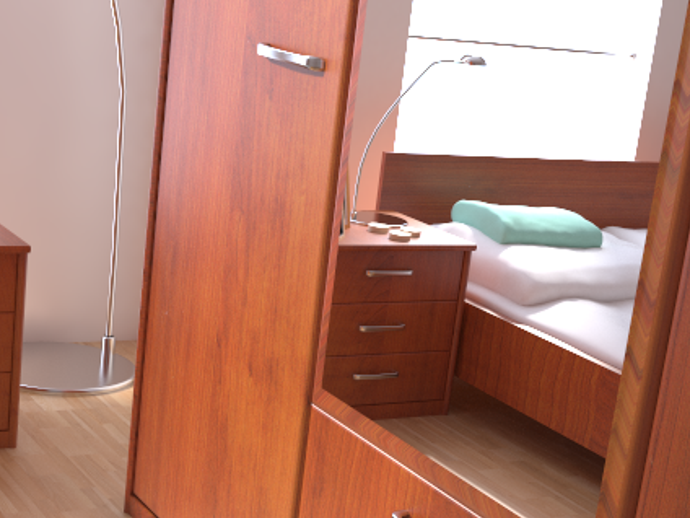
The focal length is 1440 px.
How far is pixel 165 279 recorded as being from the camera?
2519 millimetres

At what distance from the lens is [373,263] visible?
192cm

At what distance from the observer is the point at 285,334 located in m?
2.14

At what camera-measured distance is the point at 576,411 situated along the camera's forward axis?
1564mm

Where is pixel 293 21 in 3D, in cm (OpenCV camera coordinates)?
(-7, -34, 211)

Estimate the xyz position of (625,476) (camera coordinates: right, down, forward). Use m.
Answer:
(0.30, 0.23, 1.50)

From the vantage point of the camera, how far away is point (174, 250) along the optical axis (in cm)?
248

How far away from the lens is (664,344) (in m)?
1.47

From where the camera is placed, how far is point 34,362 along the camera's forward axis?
3469 mm

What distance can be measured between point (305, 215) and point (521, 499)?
0.61m

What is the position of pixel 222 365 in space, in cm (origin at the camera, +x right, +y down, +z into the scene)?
(-20, 17, 233)

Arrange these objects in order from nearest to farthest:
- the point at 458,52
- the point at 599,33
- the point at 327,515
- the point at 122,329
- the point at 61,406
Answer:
the point at 599,33, the point at 458,52, the point at 327,515, the point at 61,406, the point at 122,329

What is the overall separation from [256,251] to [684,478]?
0.95m

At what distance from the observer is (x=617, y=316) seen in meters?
1.51

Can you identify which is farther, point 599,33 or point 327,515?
point 327,515

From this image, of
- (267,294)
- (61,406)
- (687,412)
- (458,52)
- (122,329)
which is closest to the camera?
(687,412)

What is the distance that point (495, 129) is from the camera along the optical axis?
169 cm

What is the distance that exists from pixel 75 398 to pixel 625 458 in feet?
6.60

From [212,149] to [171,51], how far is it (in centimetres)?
23

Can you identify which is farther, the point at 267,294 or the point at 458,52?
the point at 267,294

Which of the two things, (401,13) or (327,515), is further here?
(327,515)

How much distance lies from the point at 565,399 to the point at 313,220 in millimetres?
605

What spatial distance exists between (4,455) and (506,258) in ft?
5.11
